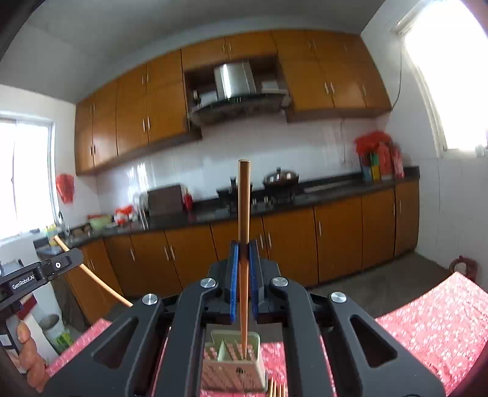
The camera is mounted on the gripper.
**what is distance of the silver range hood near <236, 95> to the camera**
About 1312 millimetres.

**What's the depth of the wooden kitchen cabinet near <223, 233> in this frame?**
About 1325 millimetres.

